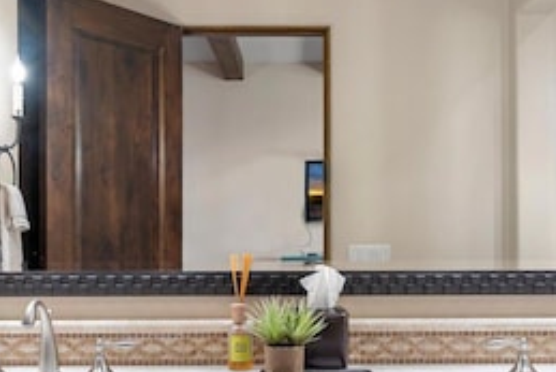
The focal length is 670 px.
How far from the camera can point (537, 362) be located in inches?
65.5

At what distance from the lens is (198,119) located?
69.3 inches

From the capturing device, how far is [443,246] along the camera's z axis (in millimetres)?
1731

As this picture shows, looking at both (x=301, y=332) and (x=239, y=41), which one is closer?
(x=301, y=332)

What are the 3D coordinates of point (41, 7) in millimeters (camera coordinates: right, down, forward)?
(-619, -464, 1800)

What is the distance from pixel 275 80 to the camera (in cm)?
177

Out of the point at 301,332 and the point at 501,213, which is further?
the point at 501,213

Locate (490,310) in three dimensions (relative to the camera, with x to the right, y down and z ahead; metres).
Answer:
(0.55, 0.33, 1.71)

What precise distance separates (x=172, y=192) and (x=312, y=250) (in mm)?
394

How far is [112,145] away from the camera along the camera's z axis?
1.78m

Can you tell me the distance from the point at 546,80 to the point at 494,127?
0.18m

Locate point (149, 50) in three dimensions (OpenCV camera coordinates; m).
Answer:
(-0.34, -0.35, 1.78)

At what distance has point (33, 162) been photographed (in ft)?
5.81

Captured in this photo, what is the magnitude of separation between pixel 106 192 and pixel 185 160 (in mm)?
227

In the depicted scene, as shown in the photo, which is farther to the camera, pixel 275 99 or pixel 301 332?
pixel 275 99

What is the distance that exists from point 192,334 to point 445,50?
3.23 feet

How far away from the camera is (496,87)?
176cm

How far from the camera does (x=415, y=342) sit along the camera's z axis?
1.68m

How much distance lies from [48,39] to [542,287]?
1442mm

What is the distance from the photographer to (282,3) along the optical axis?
5.84 feet

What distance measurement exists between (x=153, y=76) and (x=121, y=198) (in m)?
0.33
